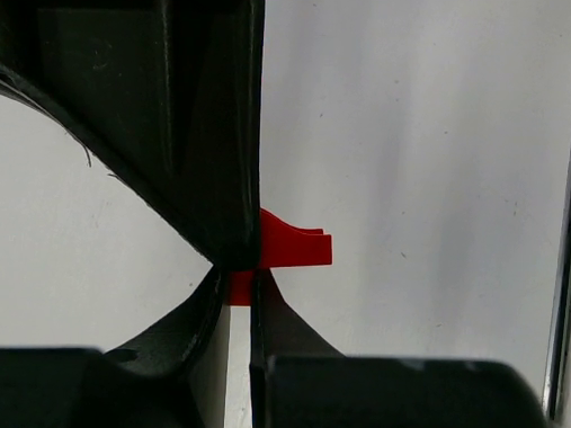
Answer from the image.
Estimate depth: the point at (172, 231).
[1] 18.5 centimeters
[2] 38.7 centimeters
[3] 4.2 centimeters
[4] 8.9 centimeters
=> 2
hey which is further back, the point at (3, 124) or the point at (384, 270)
[1] the point at (3, 124)
[2] the point at (384, 270)
=> 1
Of the point at (558, 324) and the point at (141, 283), which has the smaller depth?
[1] the point at (558, 324)
[2] the point at (141, 283)
=> 1
Can you measure the point at (141, 283) to the point at (43, 153)?
[1] 4.7 centimeters
[2] 17.0 centimeters
[3] 32.3 centimeters
[4] 9.0 centimeters
=> 2
